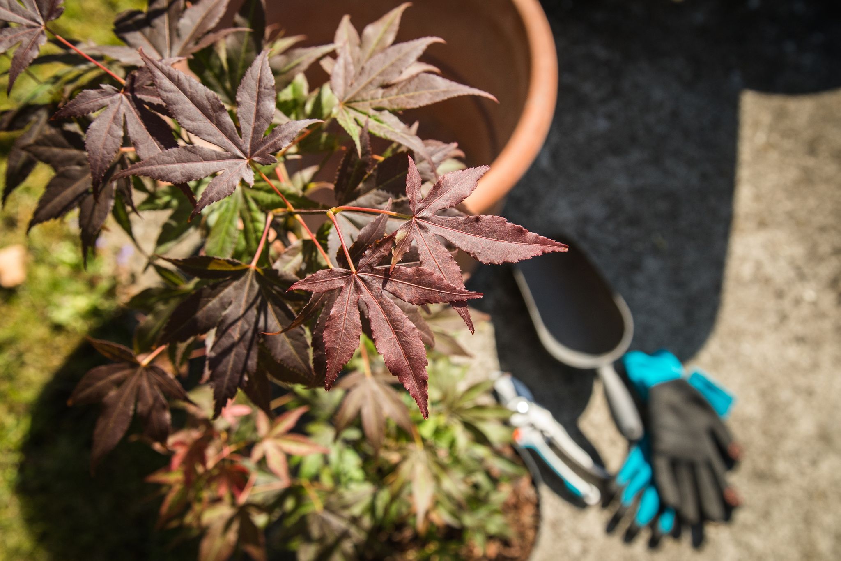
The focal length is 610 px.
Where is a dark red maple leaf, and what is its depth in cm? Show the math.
Position in the image: (377, 309)
Edges: (351, 246), (426, 413)
Span in the image = sqrt((426 - 351)**2 + (413 - 246)**2) = 183 px
Real span ~ 8.6 cm
Depth = focal length * real span / span in the image = 610 * 8.6 / 183 = 28.7 cm
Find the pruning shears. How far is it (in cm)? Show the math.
Position in the image: (549, 440)
Edges: (495, 376), (600, 500)
Span in the image = sqrt((600 - 495)**2 + (500 - 376)**2) = 162 px
Real span ~ 17.9 cm
Depth = focal length * real span / span in the image = 610 * 17.9 / 162 = 67.4 cm
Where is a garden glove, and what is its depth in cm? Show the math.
Position in the image: (686, 437)
Edges: (658, 352), (715, 519)
Span in the image = sqrt((715 - 658)**2 + (519 - 352)**2) = 176 px
Real span ~ 20.4 cm
Depth = focal length * real span / span in the image = 610 * 20.4 / 176 = 70.7 cm
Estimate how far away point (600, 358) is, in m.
0.69
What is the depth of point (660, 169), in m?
0.79
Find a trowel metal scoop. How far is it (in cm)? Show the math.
Position in the image: (581, 323)
Edges: (544, 256), (642, 436)
Span in the image = sqrt((642 - 544)**2 + (436 - 256)**2) = 205 px
Real span ~ 24.0 cm
Depth = focal length * real span / span in the image = 610 * 24.0 / 205 = 71.4 cm
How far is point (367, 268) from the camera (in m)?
0.29
